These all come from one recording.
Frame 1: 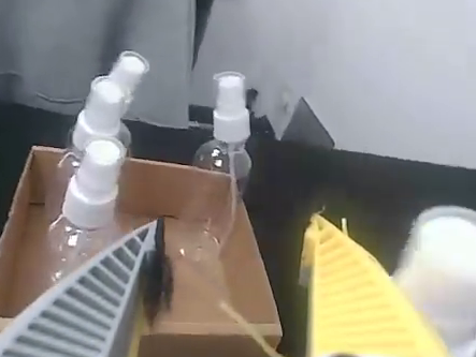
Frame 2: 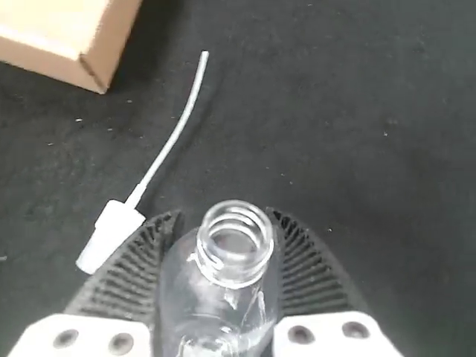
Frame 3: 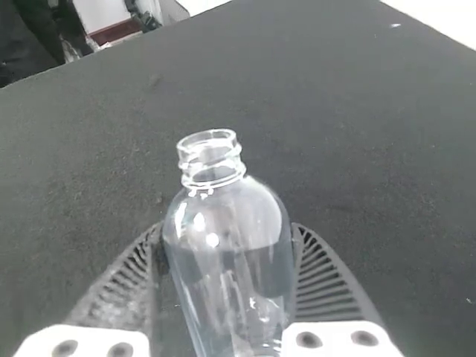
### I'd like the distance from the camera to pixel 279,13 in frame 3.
The photo places pixel 279,13 in frame 3 at a depth of 37.7cm.

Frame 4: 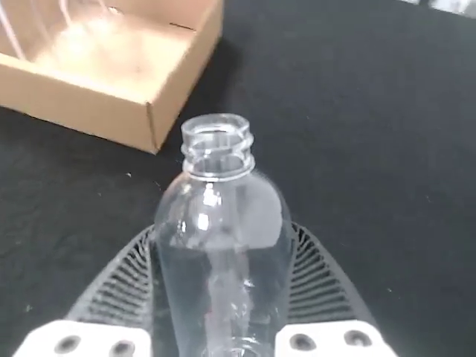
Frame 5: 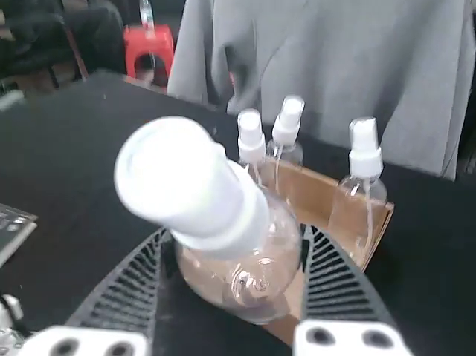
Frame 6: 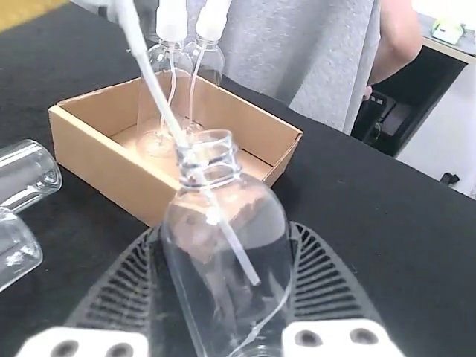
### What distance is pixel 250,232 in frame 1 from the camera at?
Pixel 250,232 in frame 1 has a depth from the camera of 35.6cm.

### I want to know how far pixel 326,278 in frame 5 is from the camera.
Measured from the camera, pixel 326,278 in frame 5 is 9.8cm away.

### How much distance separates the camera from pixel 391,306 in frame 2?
Measured from the camera, pixel 391,306 in frame 2 is 22.3cm away.

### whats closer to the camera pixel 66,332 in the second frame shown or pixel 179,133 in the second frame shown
Of the two, pixel 66,332 in the second frame shown and pixel 179,133 in the second frame shown, the one nearest the camera is pixel 66,332 in the second frame shown.

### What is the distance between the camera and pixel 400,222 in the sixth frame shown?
The distance between the lens and pixel 400,222 in the sixth frame shown is 31.7cm.

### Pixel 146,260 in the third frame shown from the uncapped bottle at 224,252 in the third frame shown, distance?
Pixel 146,260 in the third frame shown and the uncapped bottle at 224,252 in the third frame shown sit about 2.5cm from each other.

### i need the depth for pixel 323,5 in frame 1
From where the picture was taken, pixel 323,5 in frame 1 is about 116.5cm away.

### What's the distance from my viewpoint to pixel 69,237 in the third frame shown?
The photo places pixel 69,237 in the third frame shown at a depth of 26.8cm.

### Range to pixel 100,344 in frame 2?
Measured from the camera, pixel 100,344 in frame 2 is 7.2cm away.

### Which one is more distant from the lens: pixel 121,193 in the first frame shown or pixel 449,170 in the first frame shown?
As for pixel 121,193 in the first frame shown and pixel 449,170 in the first frame shown, the farther away is pixel 449,170 in the first frame shown.

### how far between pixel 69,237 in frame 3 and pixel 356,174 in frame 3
A string stretched from pixel 69,237 in frame 3 to pixel 356,174 in frame 3 would measure 23.2cm.

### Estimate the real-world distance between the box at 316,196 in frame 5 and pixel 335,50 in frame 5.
The box at 316,196 in frame 5 and pixel 335,50 in frame 5 are 30.6cm apart.

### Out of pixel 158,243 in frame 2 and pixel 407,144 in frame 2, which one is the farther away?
From the camera's viewpoint, the farther of pixel 158,243 in frame 2 and pixel 407,144 in frame 2 is pixel 407,144 in frame 2.

